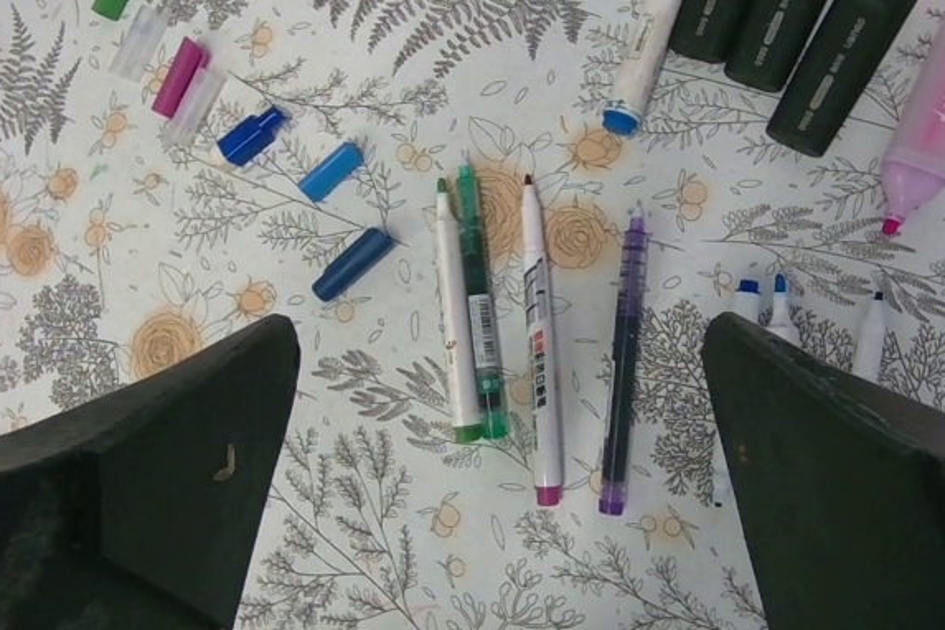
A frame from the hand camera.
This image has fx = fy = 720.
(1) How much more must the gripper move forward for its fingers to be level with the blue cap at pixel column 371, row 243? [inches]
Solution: It's 4.7in.
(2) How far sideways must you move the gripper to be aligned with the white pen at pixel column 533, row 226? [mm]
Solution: Roughly 13mm to the right for the white pen at pixel column 533, row 226.
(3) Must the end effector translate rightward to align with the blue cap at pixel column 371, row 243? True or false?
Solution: False.
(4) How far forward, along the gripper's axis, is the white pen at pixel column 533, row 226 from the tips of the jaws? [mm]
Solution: That'd be 114mm.
